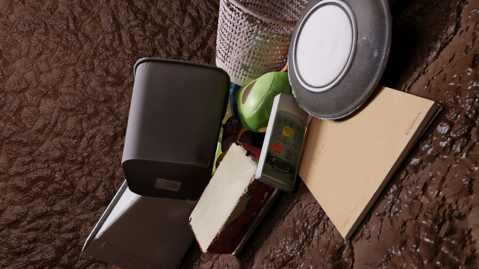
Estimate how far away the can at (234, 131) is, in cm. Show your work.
Endpoints: (234, 115), (222, 152)
Physical span ≈ 8.3 cm
Span in the image = √((234 − 222)² + (152 − 115)²) = 39 px
Focal length ≈ 340 px
Depth = focal length × physical span / span in the image = 340 × 8.3 / 39 = 72.4 cm
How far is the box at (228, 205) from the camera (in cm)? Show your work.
Endpoints: (260, 149), (199, 248)
Physical span ≈ 17.8 cm
Span in the image = √((260 − 199)² + (248 − 149)²) = 116 px
Depth = focal length × physical span / span in the image = 340 × 17.8 / 116 = 52.2 cm
